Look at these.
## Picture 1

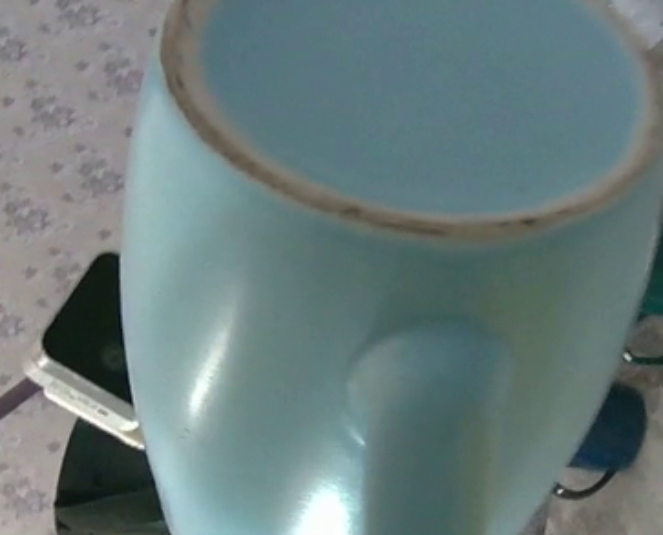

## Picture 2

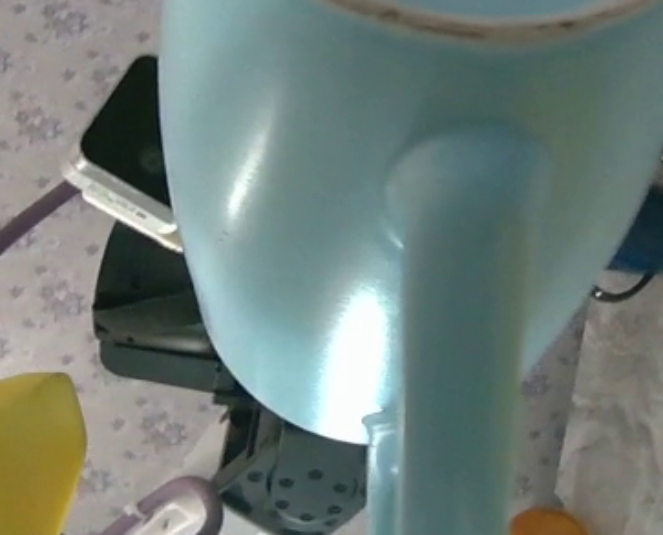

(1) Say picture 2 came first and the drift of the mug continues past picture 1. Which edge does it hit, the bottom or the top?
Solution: the bottom
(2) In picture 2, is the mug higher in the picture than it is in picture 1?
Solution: yes
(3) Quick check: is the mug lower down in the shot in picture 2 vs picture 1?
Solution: no
